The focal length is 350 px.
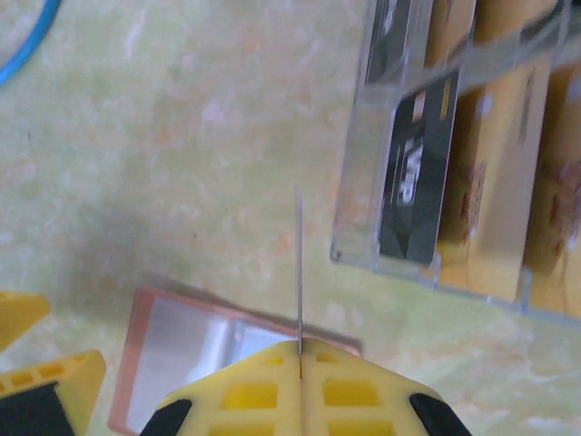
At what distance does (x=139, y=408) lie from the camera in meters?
0.255

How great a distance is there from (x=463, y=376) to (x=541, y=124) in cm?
15.0

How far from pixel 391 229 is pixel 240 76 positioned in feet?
0.507

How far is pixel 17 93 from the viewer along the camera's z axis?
0.304 meters

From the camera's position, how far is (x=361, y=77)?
0.229 metres

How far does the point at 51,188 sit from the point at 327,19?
25.4 cm

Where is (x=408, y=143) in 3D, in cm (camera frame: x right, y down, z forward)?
(5.8, -3.8, 17.6)

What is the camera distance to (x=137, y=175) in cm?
26.8

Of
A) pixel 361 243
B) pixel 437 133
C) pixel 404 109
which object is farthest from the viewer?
pixel 361 243

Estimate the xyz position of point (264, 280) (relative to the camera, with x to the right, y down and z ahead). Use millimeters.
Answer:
(-19, 41, 237)

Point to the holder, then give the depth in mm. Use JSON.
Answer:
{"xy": [218, 354], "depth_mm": 239}

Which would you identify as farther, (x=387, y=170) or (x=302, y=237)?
(x=302, y=237)

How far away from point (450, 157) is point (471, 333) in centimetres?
10.9

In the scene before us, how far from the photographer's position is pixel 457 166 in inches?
6.04

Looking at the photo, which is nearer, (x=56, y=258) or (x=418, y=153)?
(x=418, y=153)

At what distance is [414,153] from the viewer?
0.169m

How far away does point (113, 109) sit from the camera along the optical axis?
277 millimetres

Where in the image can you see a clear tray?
(363, 182)

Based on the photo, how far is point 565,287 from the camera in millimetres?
111
